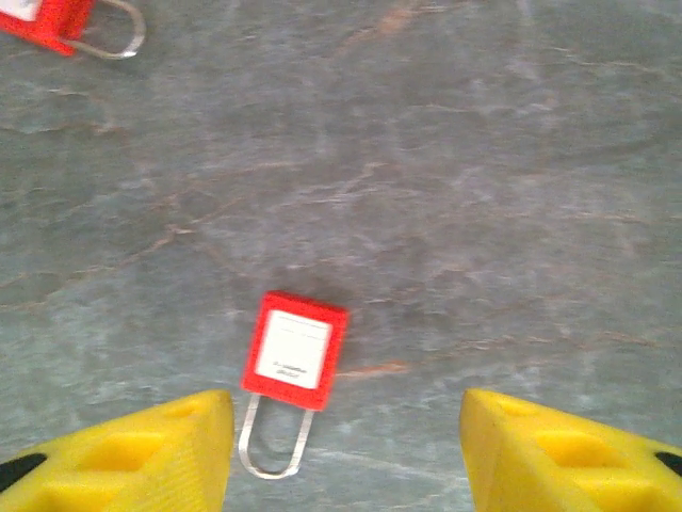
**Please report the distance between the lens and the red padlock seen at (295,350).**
184 millimetres.

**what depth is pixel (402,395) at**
Close to 198 millimetres.

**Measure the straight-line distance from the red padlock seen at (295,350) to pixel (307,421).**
~40 millimetres

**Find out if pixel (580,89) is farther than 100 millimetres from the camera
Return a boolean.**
True

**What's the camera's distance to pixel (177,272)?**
I'd say 212 millimetres.

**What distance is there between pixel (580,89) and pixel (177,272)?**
Looks like 214 millimetres.

